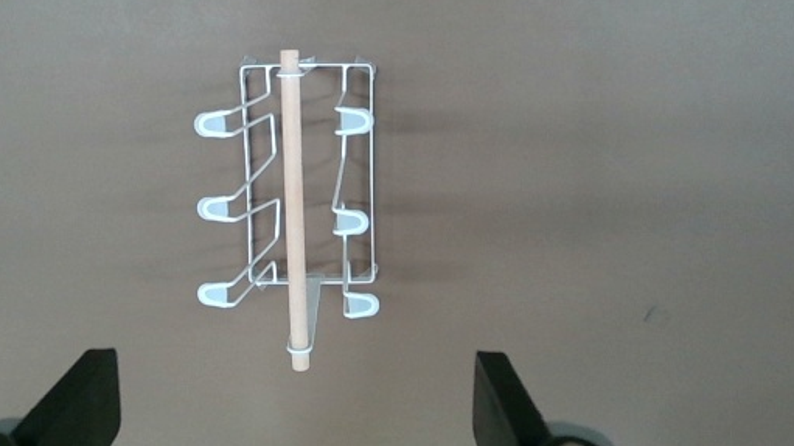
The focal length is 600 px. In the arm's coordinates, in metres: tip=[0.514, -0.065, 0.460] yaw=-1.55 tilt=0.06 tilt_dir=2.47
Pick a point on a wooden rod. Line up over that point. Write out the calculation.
Wooden rod: at (289, 56)
Where the gripper would land: (341, 162)
Offset right in the image ≈ -0.031 m
Offset up in the image ≈ 0.100 m
Image right, in the arm's axes = (cos(yaw), sin(yaw)) = (cos(-1.55), sin(-1.55)) = (0.021, -1.000)
Image up, in the arm's axes = (-sin(yaw), cos(yaw)) = (1.000, 0.021)
Move = offset right * image right + offset up * image up = -0.031 * (0.021, -1.000) + 0.100 * (1.000, 0.021) = (0.099, 0.033) m
Target = tip + move = (0.514, -0.065) + (0.099, 0.033) = (0.613, -0.032) m
Length of the move = sqrt(0.099^2 + 0.033^2) = 0.104 m
Lined up already (within 0.02 m)? 0.104 >= 0.02, so no
